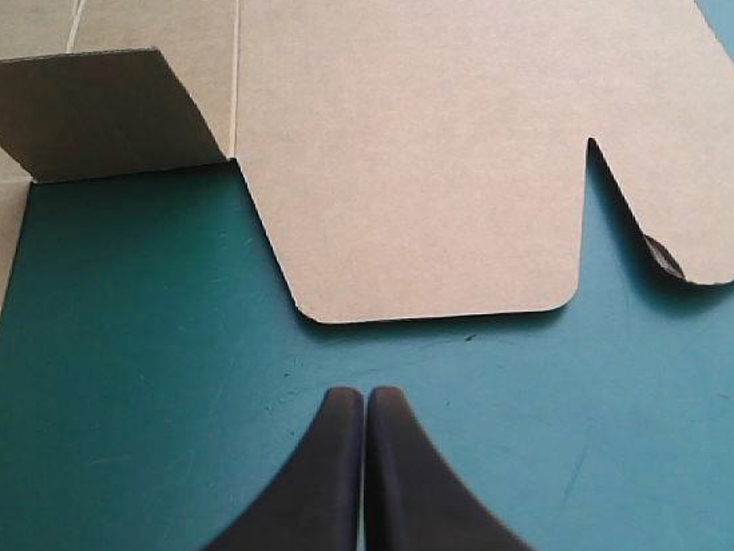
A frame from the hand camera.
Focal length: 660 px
**Question:** Give me the range from the camera to the point at <480, 194>.
**Answer:** around 325 mm

**Question:** Give me the range from the camera to the point at <54, 277>.
**Answer:** around 293 mm

**Question:** Give me the range from the camera to the point at <195, 94>.
**Answer:** around 353 mm

**Question:** Give me the range from the camera to the point at <272, 302>.
**Answer:** around 290 mm

**Question:** Give me the range from the camera to the point at <595, 415>.
**Answer:** around 268 mm

**Question:** Give me the range from the camera to the point at <46, 325>.
**Answer:** around 280 mm

